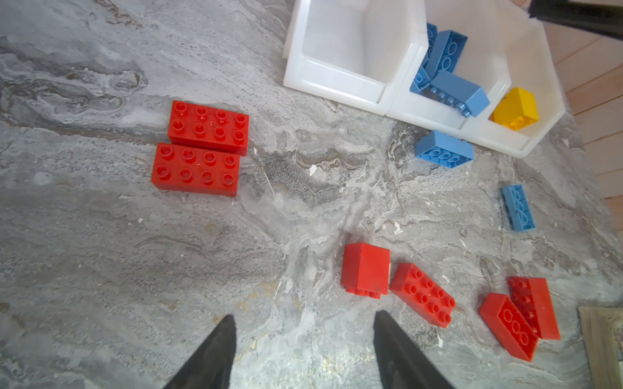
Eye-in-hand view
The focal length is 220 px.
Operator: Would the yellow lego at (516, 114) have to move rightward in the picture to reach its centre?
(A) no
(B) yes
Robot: (A) no
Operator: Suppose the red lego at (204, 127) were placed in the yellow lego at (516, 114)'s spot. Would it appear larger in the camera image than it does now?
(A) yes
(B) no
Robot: (B) no
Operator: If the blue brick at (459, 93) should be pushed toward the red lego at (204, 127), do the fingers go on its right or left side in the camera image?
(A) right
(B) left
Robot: (A) right
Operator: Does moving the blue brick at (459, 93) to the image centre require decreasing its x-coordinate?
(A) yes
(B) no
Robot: (A) yes
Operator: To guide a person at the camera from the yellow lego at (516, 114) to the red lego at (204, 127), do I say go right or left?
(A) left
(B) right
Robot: (A) left
